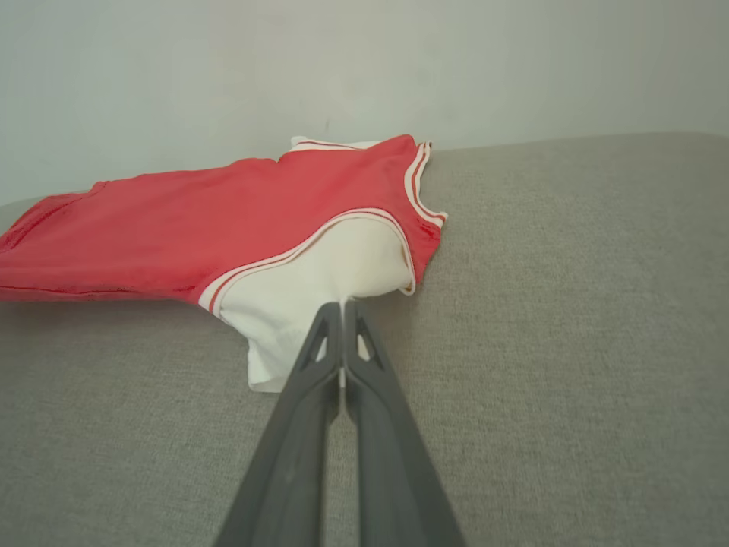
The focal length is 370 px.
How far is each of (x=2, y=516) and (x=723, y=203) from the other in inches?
19.01

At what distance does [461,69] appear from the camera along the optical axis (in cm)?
50.5

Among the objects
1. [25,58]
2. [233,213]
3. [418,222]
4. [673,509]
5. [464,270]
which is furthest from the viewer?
[25,58]

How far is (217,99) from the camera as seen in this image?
574mm

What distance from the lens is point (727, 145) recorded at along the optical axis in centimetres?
35.7

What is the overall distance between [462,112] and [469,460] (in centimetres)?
49.7

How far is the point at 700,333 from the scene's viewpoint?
0.597 feet

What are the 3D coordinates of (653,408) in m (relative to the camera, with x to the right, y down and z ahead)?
(0.128, 0.059, 0.157)

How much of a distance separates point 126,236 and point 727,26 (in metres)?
0.691

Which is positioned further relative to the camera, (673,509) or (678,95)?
(678,95)

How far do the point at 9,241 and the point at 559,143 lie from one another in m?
0.562

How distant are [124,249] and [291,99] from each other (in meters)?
0.365

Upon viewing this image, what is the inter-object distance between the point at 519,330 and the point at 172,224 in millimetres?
286

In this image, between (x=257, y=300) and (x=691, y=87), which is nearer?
(x=257, y=300)

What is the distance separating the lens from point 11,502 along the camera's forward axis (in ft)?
0.544

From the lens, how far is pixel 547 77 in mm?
495

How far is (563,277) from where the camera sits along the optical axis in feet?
0.729

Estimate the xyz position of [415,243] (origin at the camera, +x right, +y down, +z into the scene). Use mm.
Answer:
(34, -20, 249)

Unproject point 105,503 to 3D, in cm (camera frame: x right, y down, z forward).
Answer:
(-12.2, 10.8, 15.9)

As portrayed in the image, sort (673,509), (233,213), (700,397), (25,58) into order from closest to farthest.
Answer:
1. (673,509)
2. (700,397)
3. (233,213)
4. (25,58)

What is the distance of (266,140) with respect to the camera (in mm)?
601

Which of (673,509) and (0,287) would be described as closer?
(673,509)

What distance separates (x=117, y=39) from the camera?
0.544 m
